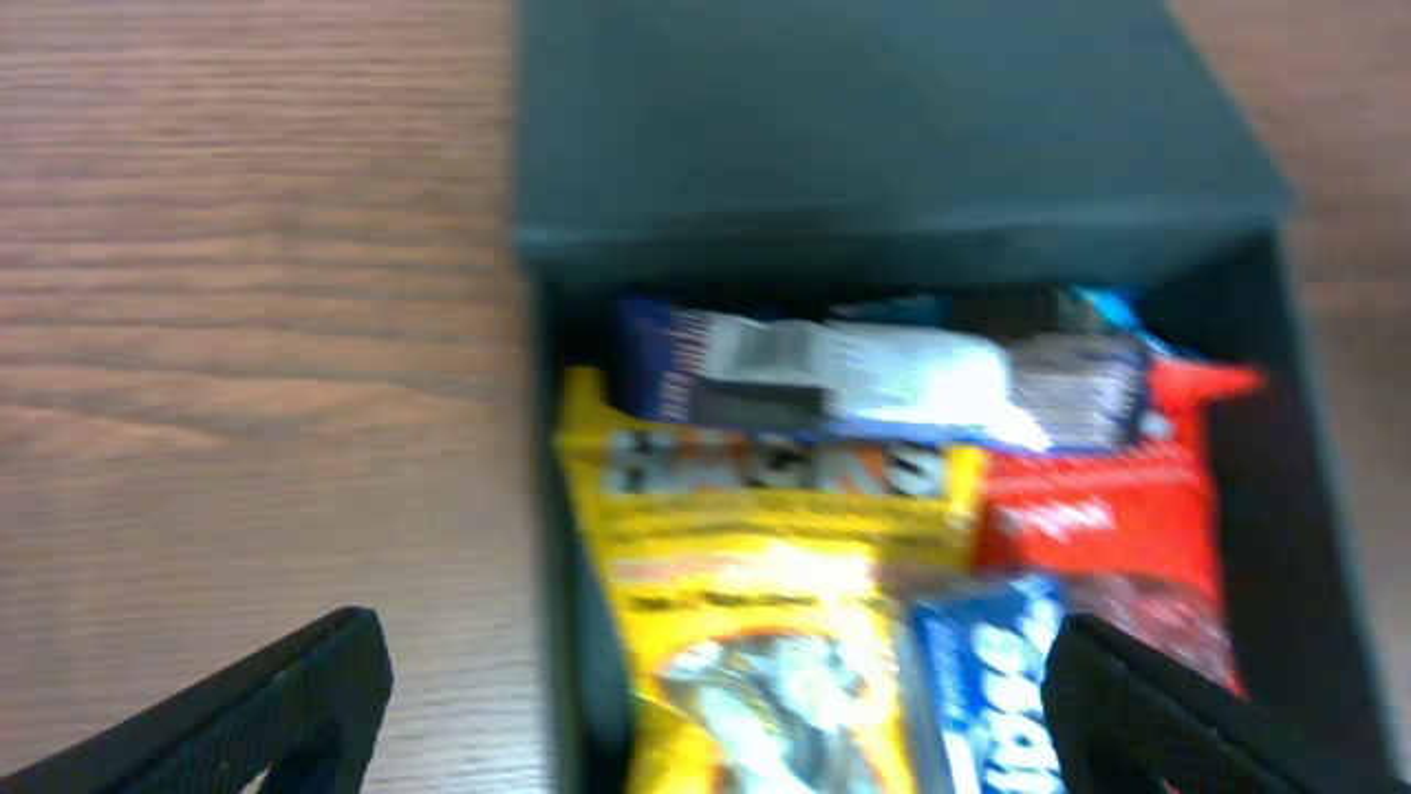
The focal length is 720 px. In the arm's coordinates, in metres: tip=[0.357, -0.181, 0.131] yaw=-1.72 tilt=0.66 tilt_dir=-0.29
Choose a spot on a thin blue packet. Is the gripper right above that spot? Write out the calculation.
Thin blue packet: at (982, 629)
Where the gripper would land: (669, 604)
Offset right in the picture ≈ 0.068 m
Offset up in the picture ≈ -0.004 m
Picture right, in the arm's axes = (cos(yaw), sin(yaw)) = (cos(-1.72), sin(-1.72)) = (-0.149, -0.989)
Picture up, in the arm's axes = (-sin(yaw), cos(yaw)) = (0.989, -0.149)
Move = offset right × picture right + offset up × picture up = 0.068 × (-0.149, -0.989) + (-0.004) × (0.989, -0.149) = (-0.014, -0.067) m
Goal = tip + move = (0.357, -0.181) + (-0.014, -0.067) = (0.343, -0.248) m
Distance to move = √((-0.014)² + (-0.067)²) = 0.068 m
Lined up (within 0.02 m)? 0.068 ≥ 0.02, so no
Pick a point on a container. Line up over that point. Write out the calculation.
Container: at (796, 153)
Where the gripper would land: (669, 604)
Offset right in the picture ≈ 0.028 m
Offset up in the picture ≈ 0.108 m
Picture right, in the arm's axes = (cos(yaw), sin(yaw)) = (cos(-1.72), sin(-1.72)) = (-0.149, -0.989)
Picture up, in the arm's axes = (-sin(yaw), cos(yaw)) = (0.989, -0.149)
Move = offset right × picture right + offset up × picture up = 0.028 × (-0.149, -0.989) + 0.108 × (0.989, -0.149) = (0.103, -0.044) m
Goal = tip + move = (0.357, -0.181) + (0.103, -0.044) = (0.460, -0.225) m
Distance to move = √(0.103² + (-0.044)²) = 0.112 m
Lined up before moving (within 0.02 m)? 0.112 ≥ 0.02, so no
